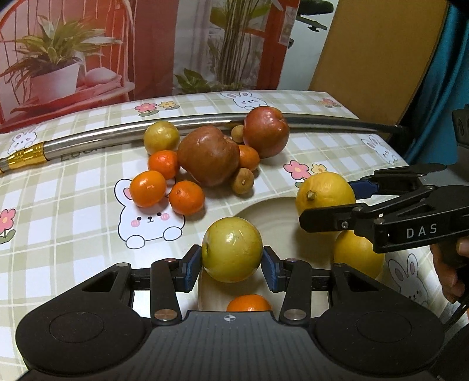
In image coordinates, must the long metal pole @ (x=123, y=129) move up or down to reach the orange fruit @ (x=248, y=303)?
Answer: Down.
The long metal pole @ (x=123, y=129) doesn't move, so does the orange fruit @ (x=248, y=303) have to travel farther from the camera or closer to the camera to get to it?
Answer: Farther.
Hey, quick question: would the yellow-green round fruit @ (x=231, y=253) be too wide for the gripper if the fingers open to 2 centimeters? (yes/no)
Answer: Yes.
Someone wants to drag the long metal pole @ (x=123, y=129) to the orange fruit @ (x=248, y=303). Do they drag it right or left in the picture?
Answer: Right.
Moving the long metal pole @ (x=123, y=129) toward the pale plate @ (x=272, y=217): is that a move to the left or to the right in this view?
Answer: Right.
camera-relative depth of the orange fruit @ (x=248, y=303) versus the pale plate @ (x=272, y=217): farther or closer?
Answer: Closer.
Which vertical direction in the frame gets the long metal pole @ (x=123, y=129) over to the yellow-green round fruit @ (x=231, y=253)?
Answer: Down.
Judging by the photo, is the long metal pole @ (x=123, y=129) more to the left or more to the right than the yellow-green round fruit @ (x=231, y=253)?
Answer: Left.
